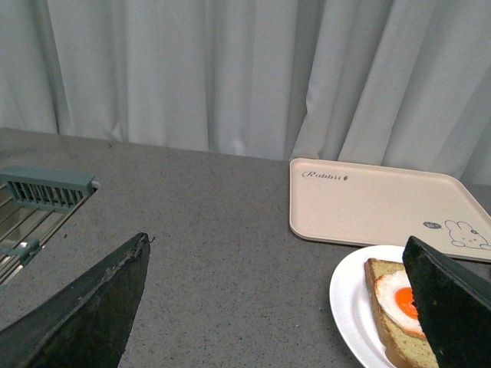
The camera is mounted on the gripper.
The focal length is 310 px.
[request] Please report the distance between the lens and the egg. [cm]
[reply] 35.7 cm
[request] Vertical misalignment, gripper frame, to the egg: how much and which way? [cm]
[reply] 23.6 cm down
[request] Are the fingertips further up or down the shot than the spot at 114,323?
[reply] up
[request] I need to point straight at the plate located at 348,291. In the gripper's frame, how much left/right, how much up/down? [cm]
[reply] 12.2 cm to the right, 24.2 cm down
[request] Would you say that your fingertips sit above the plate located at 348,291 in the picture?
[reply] yes
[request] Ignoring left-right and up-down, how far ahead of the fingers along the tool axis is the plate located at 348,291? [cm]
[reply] 19.2 cm
